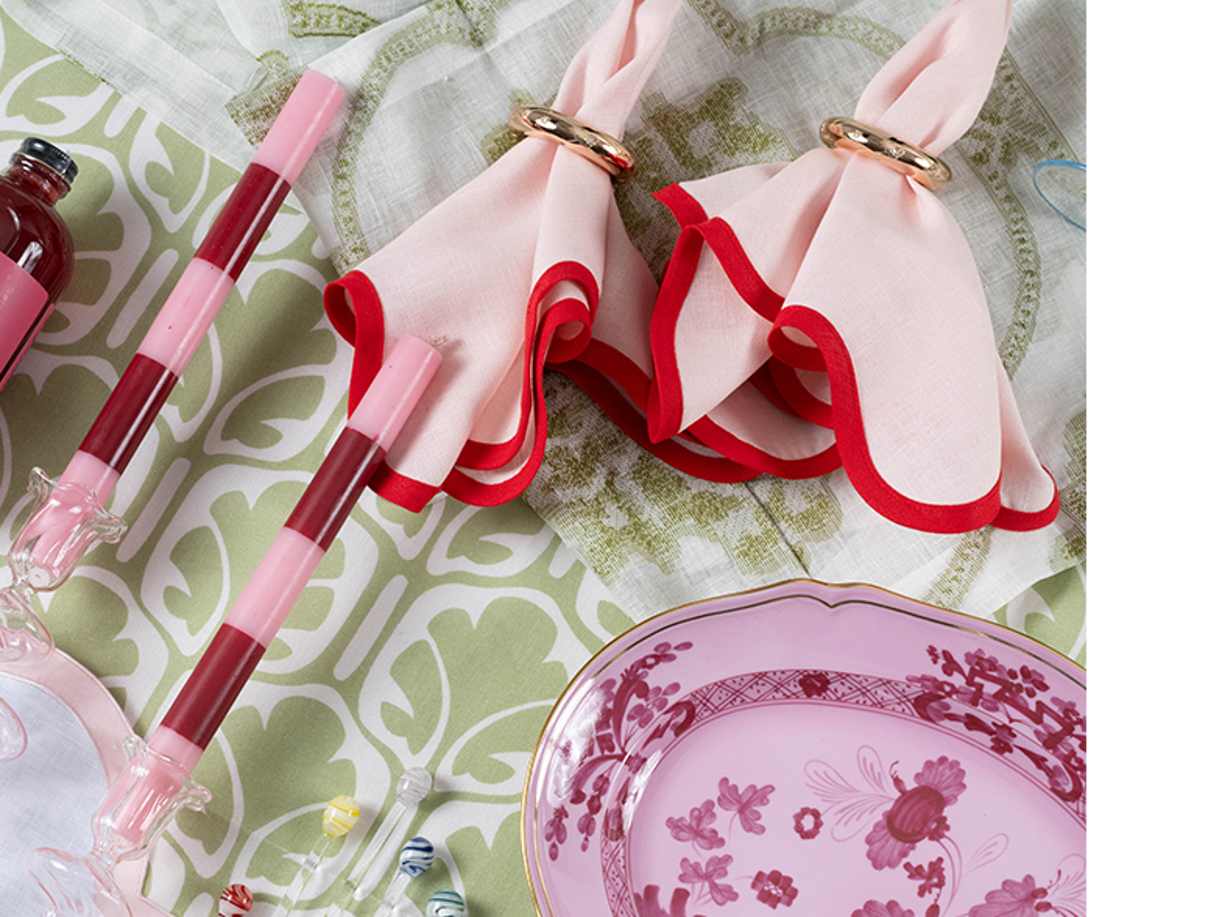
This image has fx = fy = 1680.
What's the grasp width for the pink and red striped candle at (204, 287)? Report lengths in cm.
It's about 2.2 centimetres across.

How far is the pink and red striped candle at (204, 287) from where the picture was taken? Report lengths in cm.
Its depth is about 72.5 centimetres.

